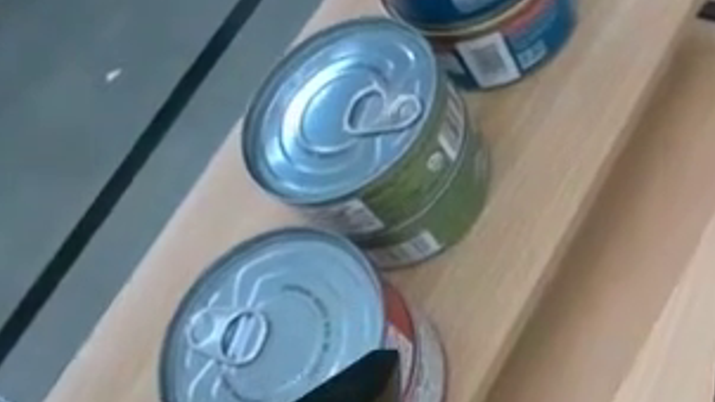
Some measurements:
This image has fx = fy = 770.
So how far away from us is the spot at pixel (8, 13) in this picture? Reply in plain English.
The photo places the spot at pixel (8, 13) at a depth of 2.507 m.
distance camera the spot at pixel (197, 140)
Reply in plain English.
The depth at the spot at pixel (197, 140) is 1.857 m.
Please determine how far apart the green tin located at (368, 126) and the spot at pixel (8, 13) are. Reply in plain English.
As the crow flies, the green tin located at (368, 126) to the spot at pixel (8, 13) is 2.494 m.
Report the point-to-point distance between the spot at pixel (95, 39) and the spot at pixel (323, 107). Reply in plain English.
The 3D distance between the spot at pixel (95, 39) and the spot at pixel (323, 107) comes to 2.083 m.
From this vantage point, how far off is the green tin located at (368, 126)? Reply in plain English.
From the lens, the green tin located at (368, 126) is about 0.293 m away.
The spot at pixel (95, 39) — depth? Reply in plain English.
Along the camera's viewing axis, the spot at pixel (95, 39) is 2.239 m out.
